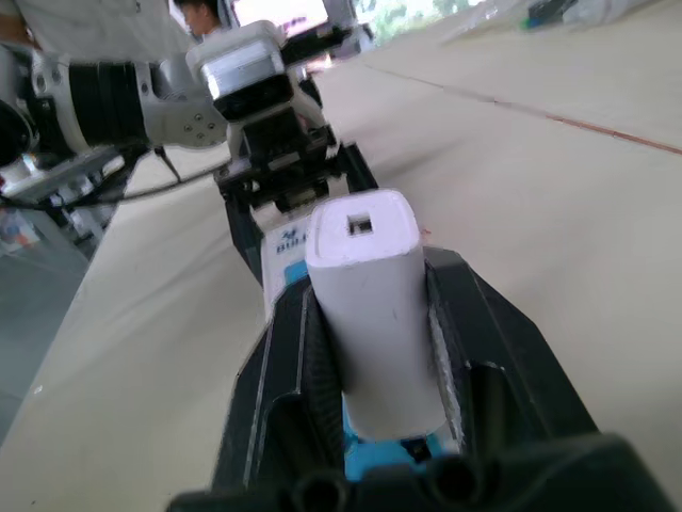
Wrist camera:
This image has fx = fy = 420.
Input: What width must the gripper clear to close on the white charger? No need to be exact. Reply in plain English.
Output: My estimate is 2 cm.
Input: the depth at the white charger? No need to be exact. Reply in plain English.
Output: Its depth is about 8 cm.
